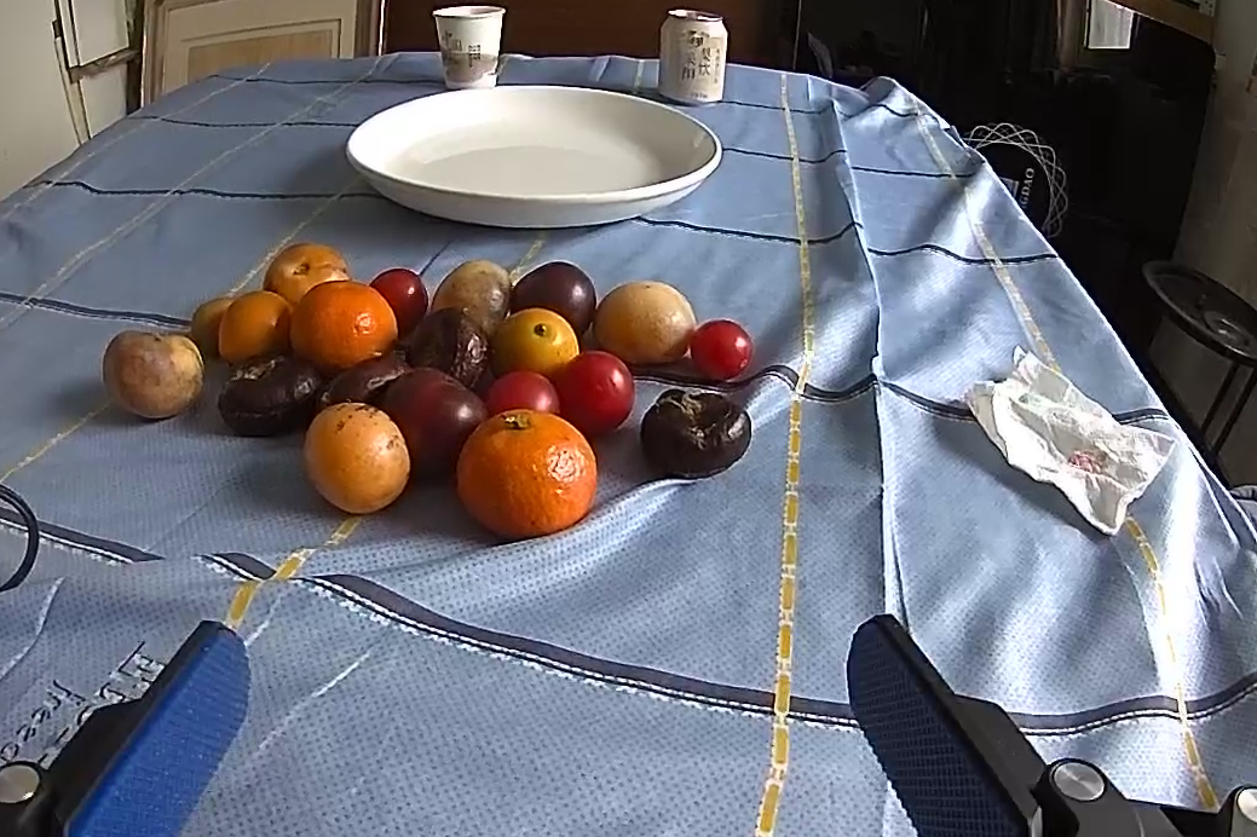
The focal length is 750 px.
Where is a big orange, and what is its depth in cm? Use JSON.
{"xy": [524, 472], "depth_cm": 23.8}
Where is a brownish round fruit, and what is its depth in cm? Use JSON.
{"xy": [356, 450], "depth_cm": 24.2}
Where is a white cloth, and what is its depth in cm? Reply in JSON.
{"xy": [1042, 423], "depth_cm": 29.5}
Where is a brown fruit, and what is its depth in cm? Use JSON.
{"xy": [155, 374], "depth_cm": 28.2}
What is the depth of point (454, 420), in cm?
26.0
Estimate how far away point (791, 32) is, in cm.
131.3
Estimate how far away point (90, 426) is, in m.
0.293
